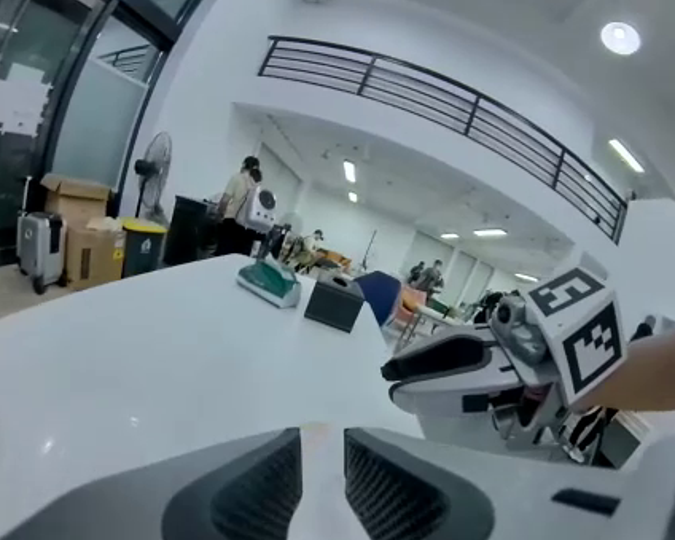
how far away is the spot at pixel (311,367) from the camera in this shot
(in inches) 14.5in
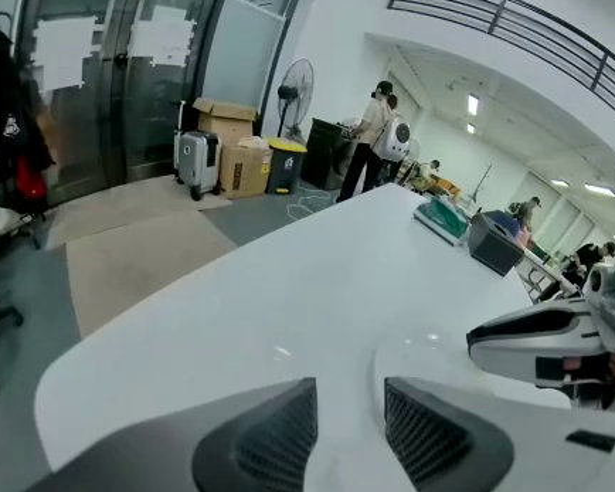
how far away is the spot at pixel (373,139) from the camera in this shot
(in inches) 79.3in
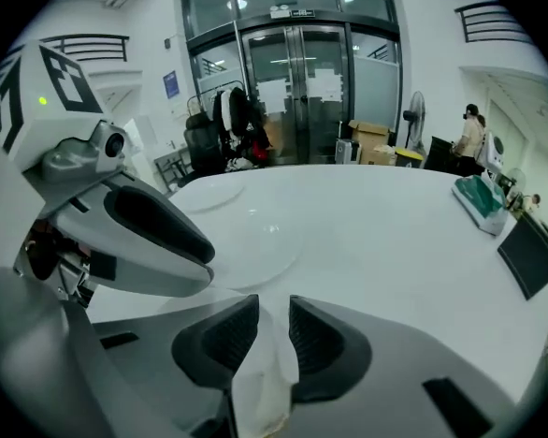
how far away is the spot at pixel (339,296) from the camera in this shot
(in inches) 4.7in
